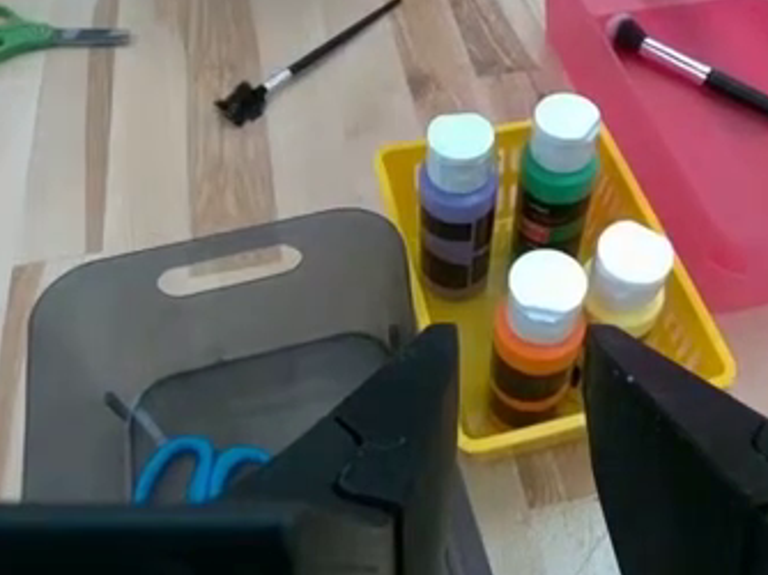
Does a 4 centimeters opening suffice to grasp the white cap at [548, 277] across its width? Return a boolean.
True
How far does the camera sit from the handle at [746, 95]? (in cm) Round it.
45 centimeters.
